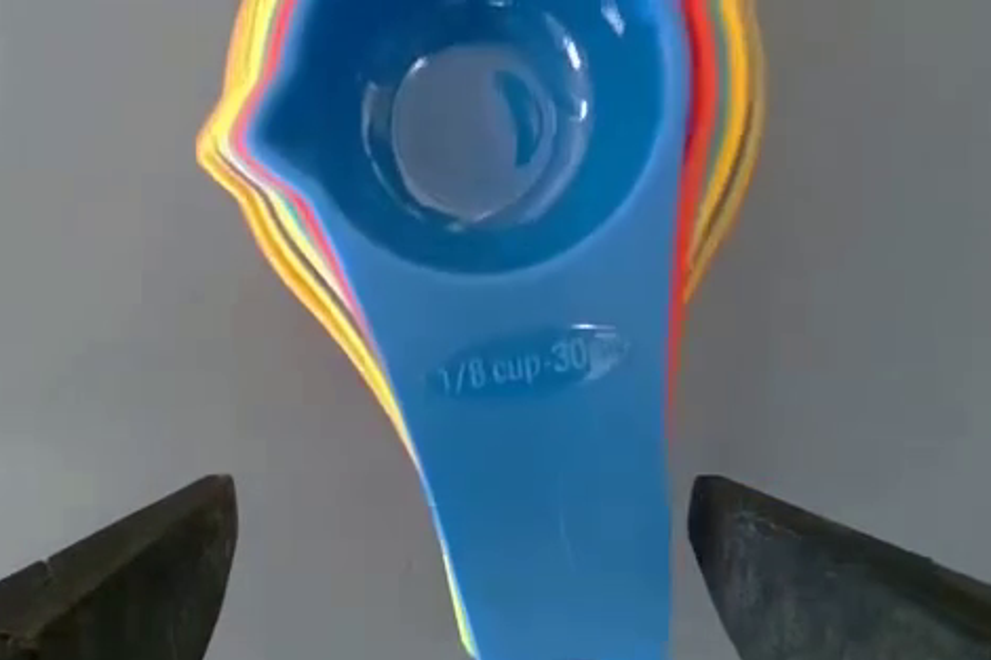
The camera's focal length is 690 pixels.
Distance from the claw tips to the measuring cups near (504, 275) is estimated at 39 mm.
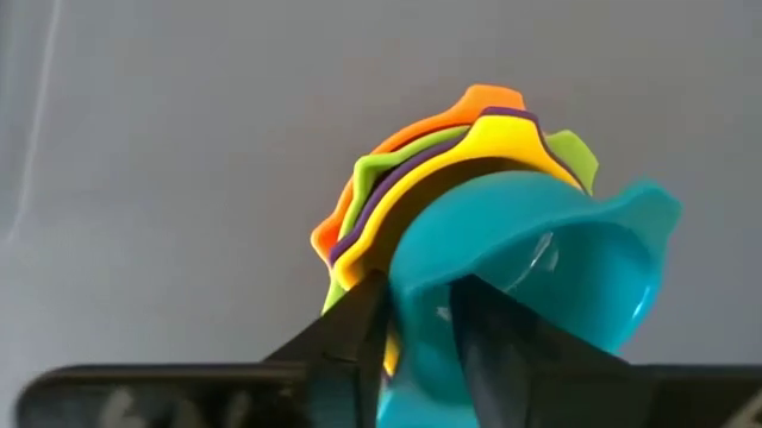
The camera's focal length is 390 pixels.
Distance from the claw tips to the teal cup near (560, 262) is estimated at 41 mm.
